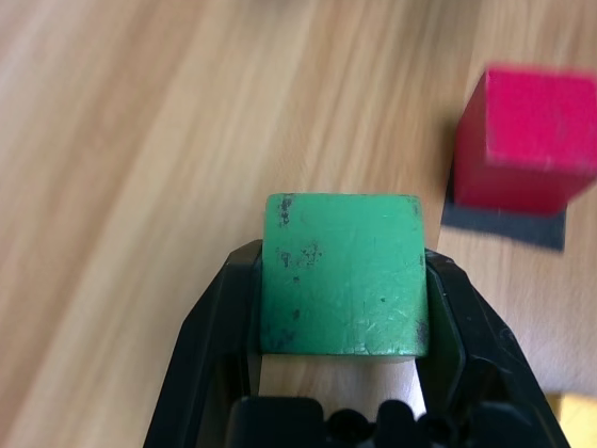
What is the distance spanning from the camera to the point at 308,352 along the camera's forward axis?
0.095 metres

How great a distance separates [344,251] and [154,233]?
0.108 m

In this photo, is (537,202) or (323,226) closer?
(323,226)

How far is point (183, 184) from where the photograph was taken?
0.626 feet

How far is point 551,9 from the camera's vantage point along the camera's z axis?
210 mm

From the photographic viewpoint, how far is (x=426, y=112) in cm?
19.4

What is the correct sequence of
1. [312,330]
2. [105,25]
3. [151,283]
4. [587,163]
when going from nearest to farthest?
[312,330] → [587,163] → [151,283] → [105,25]

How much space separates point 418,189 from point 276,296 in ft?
0.339

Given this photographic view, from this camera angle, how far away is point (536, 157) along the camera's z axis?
0.452 feet

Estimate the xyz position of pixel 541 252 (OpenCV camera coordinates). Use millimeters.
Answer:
(97, 11, 164)

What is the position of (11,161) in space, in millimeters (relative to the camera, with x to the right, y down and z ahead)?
(-136, -30, 202)

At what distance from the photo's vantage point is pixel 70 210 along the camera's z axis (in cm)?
19.0

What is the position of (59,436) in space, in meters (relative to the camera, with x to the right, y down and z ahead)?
(-0.088, 0.078, 0.153)

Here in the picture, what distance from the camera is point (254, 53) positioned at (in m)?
0.216

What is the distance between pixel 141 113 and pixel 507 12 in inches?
7.47

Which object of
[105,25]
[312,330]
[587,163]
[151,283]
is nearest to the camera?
[312,330]

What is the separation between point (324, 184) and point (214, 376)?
0.123 m

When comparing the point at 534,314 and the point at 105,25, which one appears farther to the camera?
the point at 105,25

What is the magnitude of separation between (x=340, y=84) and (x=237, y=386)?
0.162m

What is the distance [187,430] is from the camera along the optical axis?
0.064 meters

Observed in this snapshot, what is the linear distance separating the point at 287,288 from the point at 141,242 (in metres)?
0.104

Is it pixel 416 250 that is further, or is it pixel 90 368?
pixel 90 368

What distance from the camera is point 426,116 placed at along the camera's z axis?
194 millimetres
